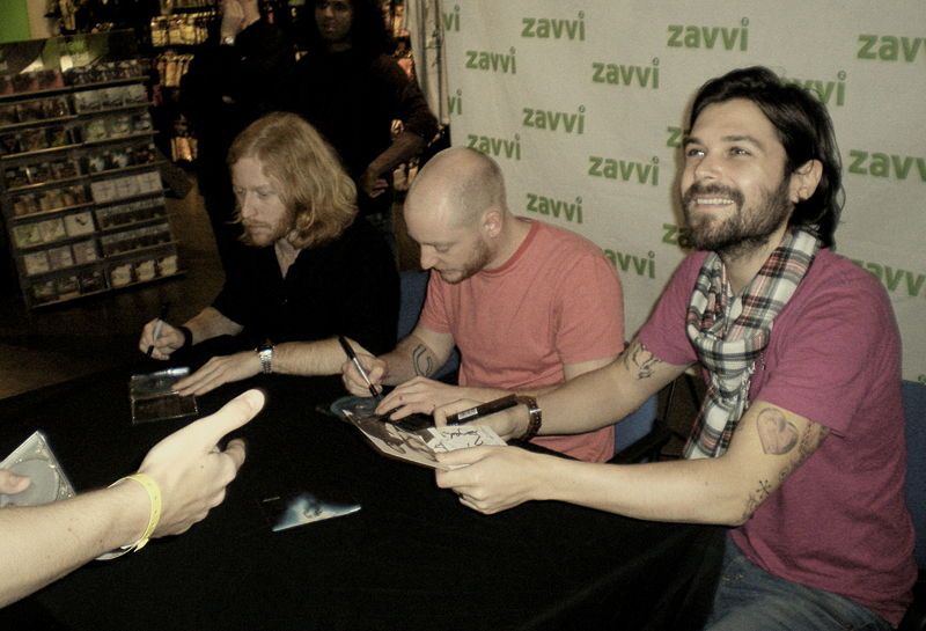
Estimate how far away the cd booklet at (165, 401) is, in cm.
213.7
